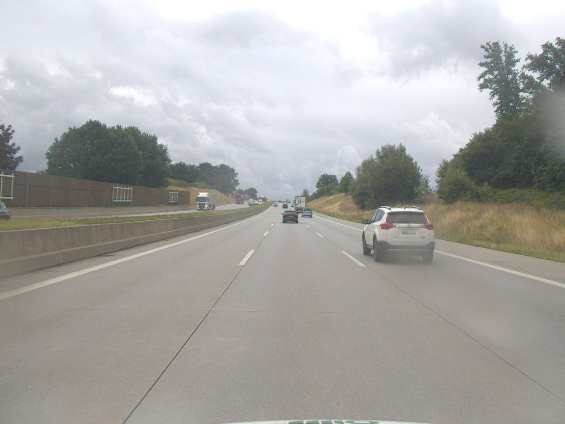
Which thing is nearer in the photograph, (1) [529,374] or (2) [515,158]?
(1) [529,374]

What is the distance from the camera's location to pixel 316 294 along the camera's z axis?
1055 centimetres

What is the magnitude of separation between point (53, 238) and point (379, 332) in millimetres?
11091

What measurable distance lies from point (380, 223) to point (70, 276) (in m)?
9.27

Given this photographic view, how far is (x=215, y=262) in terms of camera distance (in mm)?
16760

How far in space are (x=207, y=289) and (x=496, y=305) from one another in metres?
5.33

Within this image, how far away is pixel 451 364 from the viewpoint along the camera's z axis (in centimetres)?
577

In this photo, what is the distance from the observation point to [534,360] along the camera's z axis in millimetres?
5895

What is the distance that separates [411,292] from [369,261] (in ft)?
21.0

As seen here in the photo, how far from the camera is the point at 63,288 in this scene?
11.1 m

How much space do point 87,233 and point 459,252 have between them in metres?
13.6

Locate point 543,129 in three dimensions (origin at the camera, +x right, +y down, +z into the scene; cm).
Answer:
(3375, -1015, 7240)

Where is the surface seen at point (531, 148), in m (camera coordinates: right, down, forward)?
(32.69, -7.95, 73.69)

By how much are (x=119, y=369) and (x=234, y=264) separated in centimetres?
1058

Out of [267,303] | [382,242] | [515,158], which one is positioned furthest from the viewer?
[515,158]

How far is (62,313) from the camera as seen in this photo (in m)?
8.51

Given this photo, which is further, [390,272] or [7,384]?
[390,272]

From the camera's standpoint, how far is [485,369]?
5.57m

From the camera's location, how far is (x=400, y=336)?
23.1 ft

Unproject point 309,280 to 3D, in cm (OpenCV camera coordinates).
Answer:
(60, 145, 1259)

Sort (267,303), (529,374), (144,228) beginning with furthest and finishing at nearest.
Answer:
(144,228), (267,303), (529,374)

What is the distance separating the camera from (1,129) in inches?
2367

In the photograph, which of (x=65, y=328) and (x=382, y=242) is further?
(x=382, y=242)
